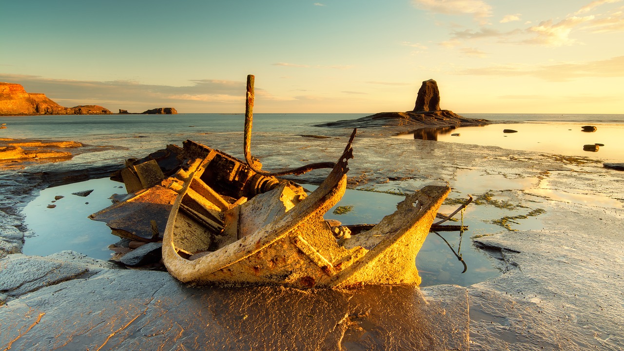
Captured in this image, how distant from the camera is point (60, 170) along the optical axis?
11734 mm

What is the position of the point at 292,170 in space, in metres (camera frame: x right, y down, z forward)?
(-0.29, -0.07, 4.49)

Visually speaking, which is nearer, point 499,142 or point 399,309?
point 399,309

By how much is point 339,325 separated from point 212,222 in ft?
10.6

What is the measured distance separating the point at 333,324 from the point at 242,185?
5.30 metres

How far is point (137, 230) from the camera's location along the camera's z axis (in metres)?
5.48

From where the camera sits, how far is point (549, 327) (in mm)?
3018

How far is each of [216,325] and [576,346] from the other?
328cm

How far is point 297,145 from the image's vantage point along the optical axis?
2398 centimetres

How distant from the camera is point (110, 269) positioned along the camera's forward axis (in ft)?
13.7

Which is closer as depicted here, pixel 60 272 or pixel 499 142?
pixel 60 272

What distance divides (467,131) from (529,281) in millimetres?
37302

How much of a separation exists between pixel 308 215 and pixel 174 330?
1554 mm

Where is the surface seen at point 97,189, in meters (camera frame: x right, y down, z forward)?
(-6.61, 0.44, 9.34)

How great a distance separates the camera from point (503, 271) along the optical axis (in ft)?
14.4

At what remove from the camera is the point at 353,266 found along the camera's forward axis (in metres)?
3.23

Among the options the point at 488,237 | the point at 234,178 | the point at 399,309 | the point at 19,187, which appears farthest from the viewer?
the point at 19,187

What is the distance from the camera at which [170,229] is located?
414 cm

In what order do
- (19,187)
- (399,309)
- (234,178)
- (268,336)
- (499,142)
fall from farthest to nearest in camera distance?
(499,142) → (19,187) → (234,178) → (399,309) → (268,336)

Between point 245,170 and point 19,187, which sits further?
point 19,187

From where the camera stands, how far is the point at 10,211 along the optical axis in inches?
271

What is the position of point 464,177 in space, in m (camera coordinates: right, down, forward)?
(5.56, 0.06, 11.04)

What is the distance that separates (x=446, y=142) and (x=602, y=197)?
17.5 metres
